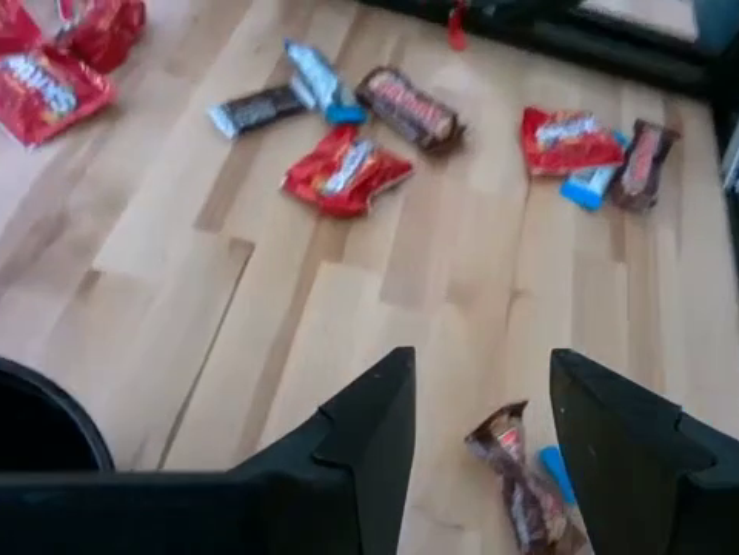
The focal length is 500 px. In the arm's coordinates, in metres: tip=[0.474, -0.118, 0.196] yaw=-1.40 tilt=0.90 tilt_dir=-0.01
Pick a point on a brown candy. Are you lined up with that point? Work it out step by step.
Brown candy: at (521, 492)
Spot straight below the gripper: (382, 494)
Error right in the picture ≈ 0.074 m
Error up in the picture ≈ 0.000 m
Picture right, in the arm's axes = (cos(yaw), sin(yaw)) = (cos(-1.40), sin(-1.40)) = (0.170, -0.985)
Picture up, in the arm's axes = (-sin(yaw), cos(yaw)) = (0.985, 0.170)
Move = error right × picture right + error up × picture up = 0.074 × (0.170, -0.985) + 0.000 × (0.985, 0.170) = (0.013, -0.073) m
New position = tip + move = (0.474, -0.118) + (0.013, -0.073) = (0.487, -0.191) m
Length of the move = √(0.013² + (-0.073)²) = 0.074 m
Lined up (within 0.02 m)? 0.074 ≥ 0.02, so no
